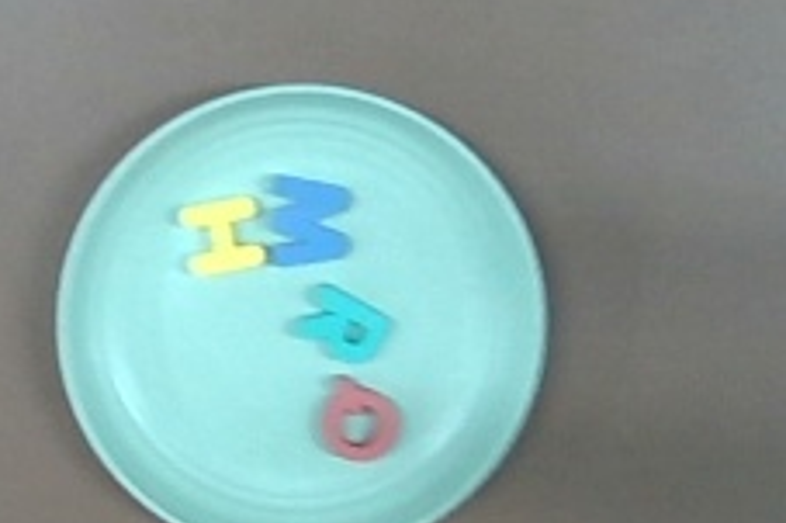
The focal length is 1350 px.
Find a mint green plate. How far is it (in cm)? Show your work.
Location: (223, 417)
Endpoints: (57, 323), (545, 323)
Size in the image = 545 - 57 = 488 px
True size: about 20.2 cm
Distance from the camera = focal length * true size / size in the image = 1350 * 20.2 / 488 = 55.9 cm
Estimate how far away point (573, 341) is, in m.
0.58
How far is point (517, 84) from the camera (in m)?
0.56
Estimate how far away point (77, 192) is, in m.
0.57
